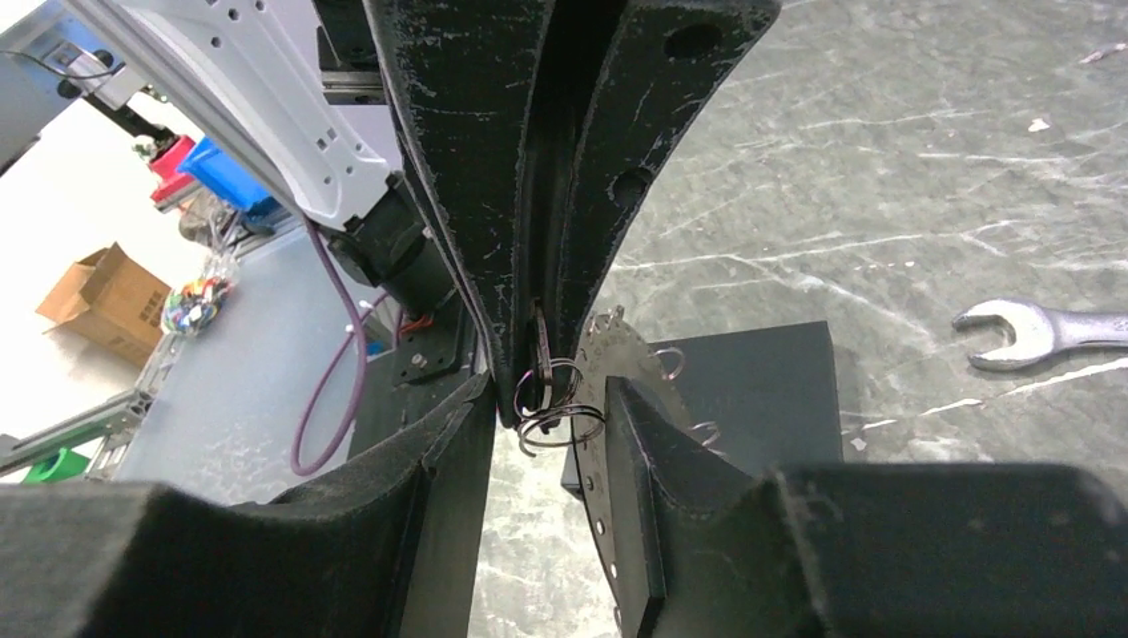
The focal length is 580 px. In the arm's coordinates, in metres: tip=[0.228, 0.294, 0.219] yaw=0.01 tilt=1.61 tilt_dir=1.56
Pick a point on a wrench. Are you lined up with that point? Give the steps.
Wrench: at (1051, 331)
Where the gripper would land if it went straight down: (552, 388)
Offset right in the picture ~ 0.182 m
Offset up in the picture ~ 0.107 m
Picture right, in the arm's axes = (cos(yaw), sin(yaw)) = (cos(0.01), sin(0.01)) = (1.000, 0.010)
Picture up, in the arm's axes = (-sin(yaw), cos(yaw)) = (-0.010, 1.000)
Move = offset right * picture right + offset up * picture up = 0.182 * (1.000, 0.010) + 0.107 * (-0.010, 1.000) = (0.181, 0.109) m
New position = tip + move = (0.228, 0.294) + (0.181, 0.109) = (0.409, 0.403) m
Length of the move = sqrt(0.181**2 + 0.109**2) = 0.211 m
Lined up (within 0.02 m)? 0.211 >= 0.02, so no
